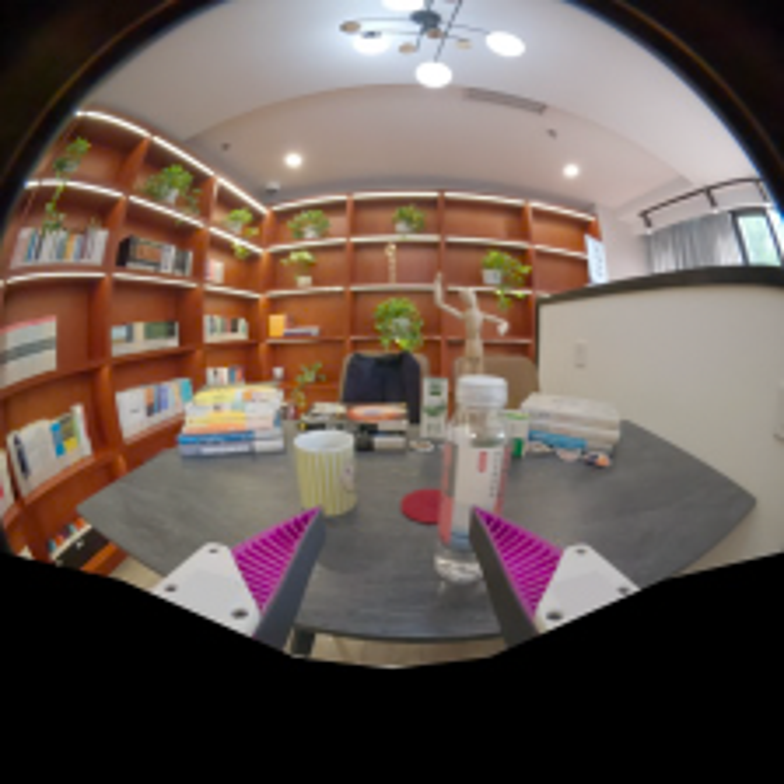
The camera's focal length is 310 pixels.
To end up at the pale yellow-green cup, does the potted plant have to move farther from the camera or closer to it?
closer
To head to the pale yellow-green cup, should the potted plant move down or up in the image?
down
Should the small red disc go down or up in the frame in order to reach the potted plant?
up
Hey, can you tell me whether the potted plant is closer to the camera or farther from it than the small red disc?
farther
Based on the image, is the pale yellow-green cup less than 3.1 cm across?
no
